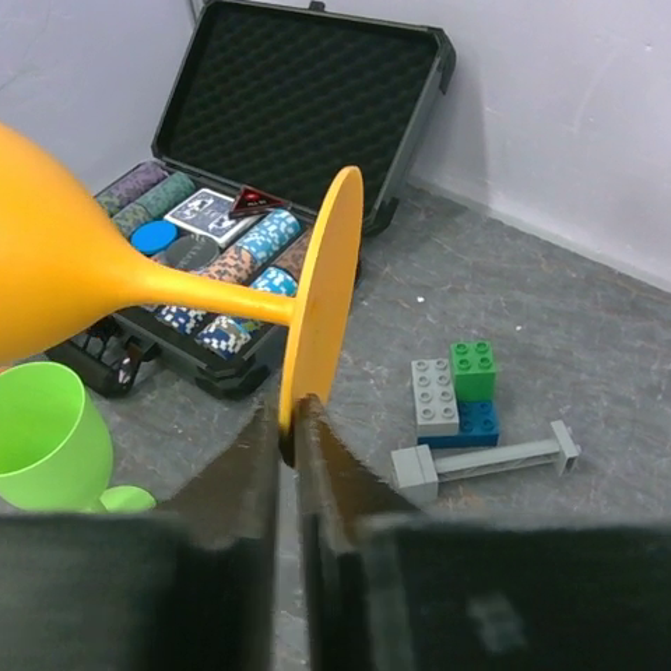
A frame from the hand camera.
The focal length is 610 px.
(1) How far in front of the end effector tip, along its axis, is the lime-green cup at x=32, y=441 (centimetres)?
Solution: 12.9 cm from the fingertips.
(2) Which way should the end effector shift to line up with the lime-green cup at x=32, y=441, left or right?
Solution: Left, that's it.
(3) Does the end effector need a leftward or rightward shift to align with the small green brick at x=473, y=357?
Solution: Right!
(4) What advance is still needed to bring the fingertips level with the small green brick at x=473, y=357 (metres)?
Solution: Roughly 0.210 m ahead of the tips.
